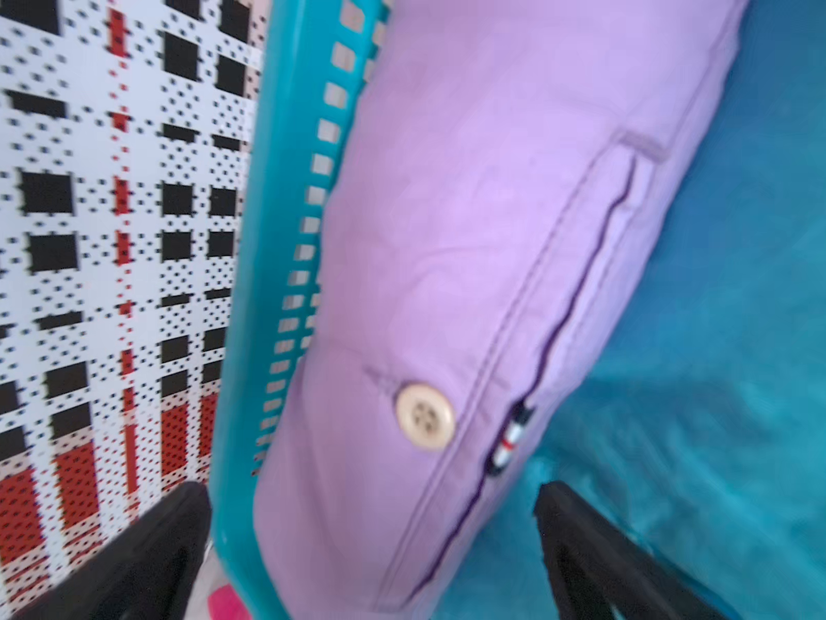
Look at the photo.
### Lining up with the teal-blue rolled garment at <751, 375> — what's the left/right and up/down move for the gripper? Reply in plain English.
Lining up the fingers on the teal-blue rolled garment at <751, 375> means moving them 8.2cm right and 4.2cm up.

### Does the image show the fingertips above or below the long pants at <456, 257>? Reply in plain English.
The fingertips appear below the long pants at <456, 257> in the image.

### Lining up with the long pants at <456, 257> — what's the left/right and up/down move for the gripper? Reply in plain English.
Lining up the fingers on the long pants at <456, 257> means moving them 2.1cm right and 6.0cm up.

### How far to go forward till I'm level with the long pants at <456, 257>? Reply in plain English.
Only counting the approach direction, the long pants at <456, 257> is forward of the fingertip plane by 1.6cm.

